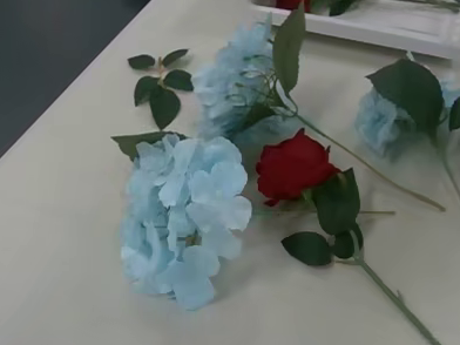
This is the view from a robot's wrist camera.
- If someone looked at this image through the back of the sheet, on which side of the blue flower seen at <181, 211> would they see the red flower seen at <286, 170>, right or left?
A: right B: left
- B
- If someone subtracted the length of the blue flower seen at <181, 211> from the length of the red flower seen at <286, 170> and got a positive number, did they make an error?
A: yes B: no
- A
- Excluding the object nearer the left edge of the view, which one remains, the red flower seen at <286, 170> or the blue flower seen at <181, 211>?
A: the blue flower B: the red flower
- B
